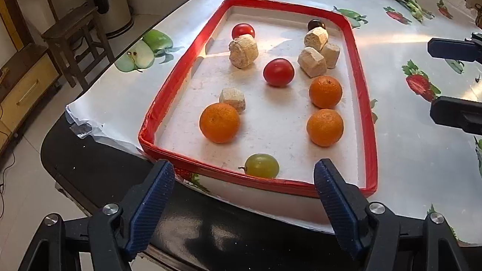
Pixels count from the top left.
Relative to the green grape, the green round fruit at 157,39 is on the left in the image.
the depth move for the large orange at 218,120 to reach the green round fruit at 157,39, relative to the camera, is farther
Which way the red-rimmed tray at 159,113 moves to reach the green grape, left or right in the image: right.
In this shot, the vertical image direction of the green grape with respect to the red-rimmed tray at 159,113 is down.
